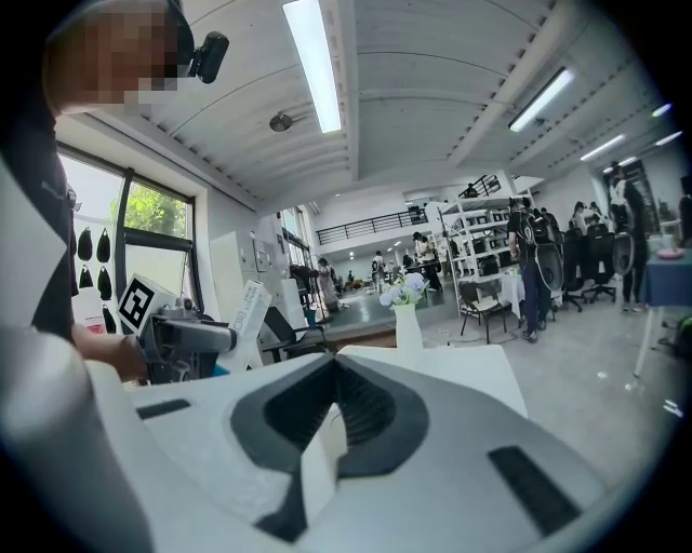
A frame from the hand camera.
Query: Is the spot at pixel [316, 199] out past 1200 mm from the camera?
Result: yes
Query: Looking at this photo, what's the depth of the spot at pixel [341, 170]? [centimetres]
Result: 233.3 cm
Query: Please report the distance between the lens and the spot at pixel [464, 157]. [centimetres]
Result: 186.0 cm
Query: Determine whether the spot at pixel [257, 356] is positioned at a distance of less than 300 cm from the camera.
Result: yes
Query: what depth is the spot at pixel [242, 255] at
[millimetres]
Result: 1505 mm
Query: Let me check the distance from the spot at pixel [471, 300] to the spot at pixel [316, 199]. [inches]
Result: 108.5 in
